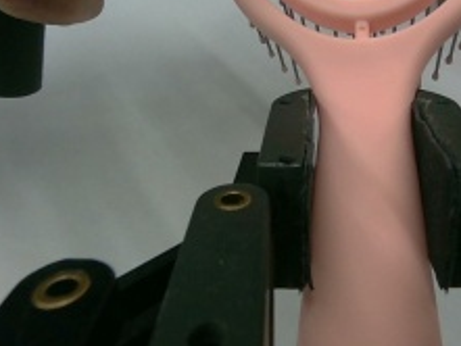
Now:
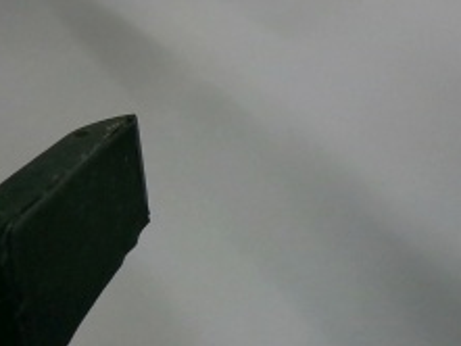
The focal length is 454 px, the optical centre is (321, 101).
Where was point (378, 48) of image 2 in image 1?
out of view
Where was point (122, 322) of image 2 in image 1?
out of view
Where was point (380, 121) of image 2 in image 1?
out of view
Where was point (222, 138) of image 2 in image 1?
hidden
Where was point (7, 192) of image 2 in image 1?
on the gripper
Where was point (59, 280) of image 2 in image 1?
on the gripper
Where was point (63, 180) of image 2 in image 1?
on the gripper
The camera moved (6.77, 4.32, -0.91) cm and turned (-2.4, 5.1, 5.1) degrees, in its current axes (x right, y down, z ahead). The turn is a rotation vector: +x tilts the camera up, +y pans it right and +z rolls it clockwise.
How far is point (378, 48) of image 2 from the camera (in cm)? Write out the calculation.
Same point in image 1: out of view, so can't triangulate
Depth ≈ 21.8 cm
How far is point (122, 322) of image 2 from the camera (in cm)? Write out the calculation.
Same point in image 1: out of view, so can't triangulate
Depth ≈ 14.6 cm
